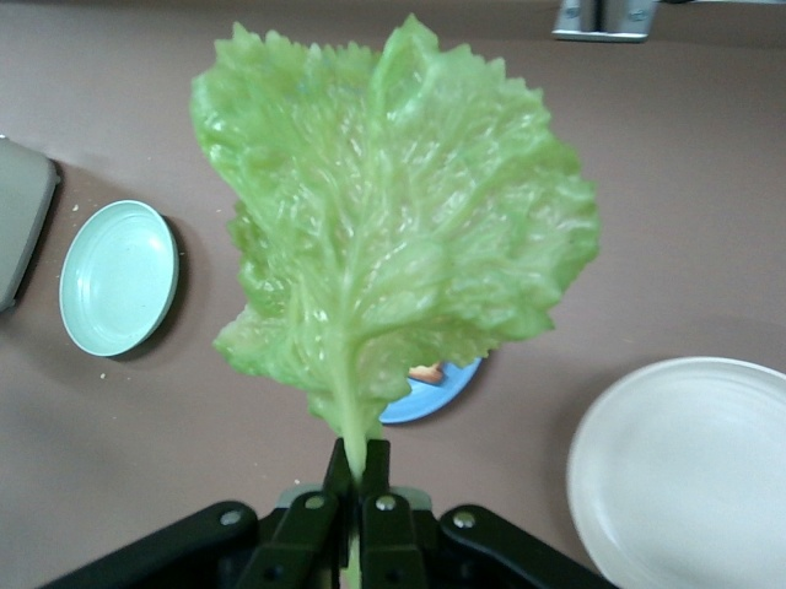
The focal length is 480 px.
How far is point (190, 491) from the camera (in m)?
0.531
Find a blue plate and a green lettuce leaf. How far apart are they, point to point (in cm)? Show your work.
Blue plate: pixel (426, 398), depth: about 42.9 cm
Green lettuce leaf: pixel (413, 227), depth: about 13.1 cm
Difference across the image: about 11.3 cm
Depth difference = 42.9 - 13.1 = 29.8 cm
Distance = sqrt(difference across the image^2 + depth difference^2) = sqrt(11.3^2 + 29.8^2) = 31.9 cm
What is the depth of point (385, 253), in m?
0.131
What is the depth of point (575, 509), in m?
0.369
